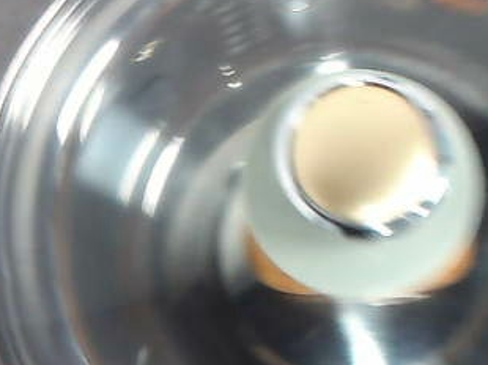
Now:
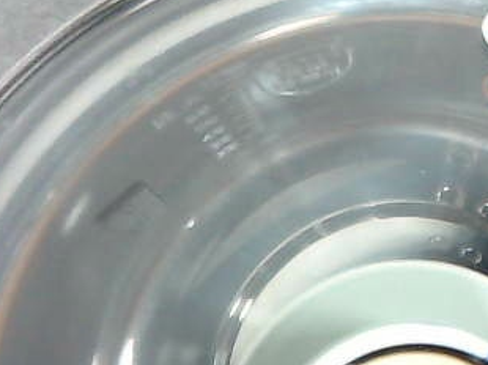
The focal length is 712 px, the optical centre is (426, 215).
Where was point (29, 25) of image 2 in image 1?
out of view
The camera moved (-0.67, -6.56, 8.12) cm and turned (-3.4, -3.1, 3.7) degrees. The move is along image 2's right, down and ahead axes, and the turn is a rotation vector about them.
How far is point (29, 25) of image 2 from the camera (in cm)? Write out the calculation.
Same point in image 1: out of view, so can't triangulate
Depth by eye ≈ 31.5 cm
